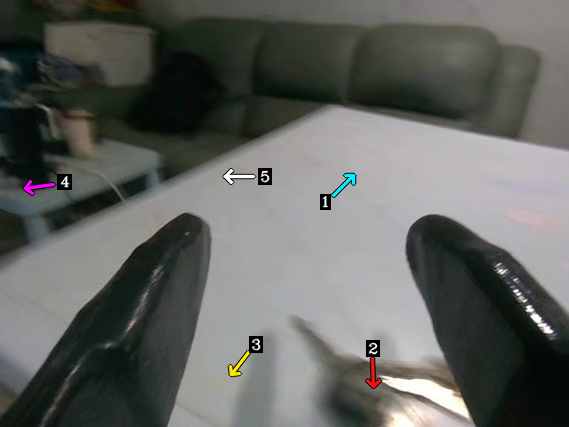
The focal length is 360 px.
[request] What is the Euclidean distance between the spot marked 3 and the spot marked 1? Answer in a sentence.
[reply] It's about 0.336 m.
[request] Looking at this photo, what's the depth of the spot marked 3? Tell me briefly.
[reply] Looks like 0.200 m.
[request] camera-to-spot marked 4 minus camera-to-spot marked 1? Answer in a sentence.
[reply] Depth difference is 0.523 m.
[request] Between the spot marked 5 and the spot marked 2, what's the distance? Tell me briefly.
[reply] roughly 0.308 m
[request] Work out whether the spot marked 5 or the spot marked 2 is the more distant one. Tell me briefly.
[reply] Looks like the spot marked 5.
